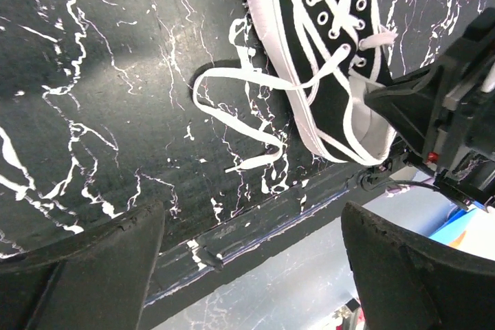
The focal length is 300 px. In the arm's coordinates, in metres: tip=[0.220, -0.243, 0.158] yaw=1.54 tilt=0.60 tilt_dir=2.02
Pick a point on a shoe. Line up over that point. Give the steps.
Shoe: at (323, 37)
Spot straight below the gripper: (165, 104)
Error right in the picture ≈ 0.115 m
Error up in the picture ≈ 0.052 m
Picture right, in the arm's axes = (cos(yaw), sin(yaw)) = (cos(1.54), sin(1.54)) = (0.031, 1.000)
Picture up, in the arm's axes = (-sin(yaw), cos(yaw)) = (-1.000, 0.031)
Move = error right · picture right + error up · picture up = 0.115 · (0.031, 1.000) + 0.052 · (-1.000, 0.031) = (-0.048, 0.117) m
New position = tip + move = (0.220, -0.243) + (-0.048, 0.117) = (0.172, -0.126) m
Length of the move = √((-0.048)² + 0.117²) = 0.126 m
Lined up before the move (within 0.02 m)? 0.126 ≥ 0.02, so no
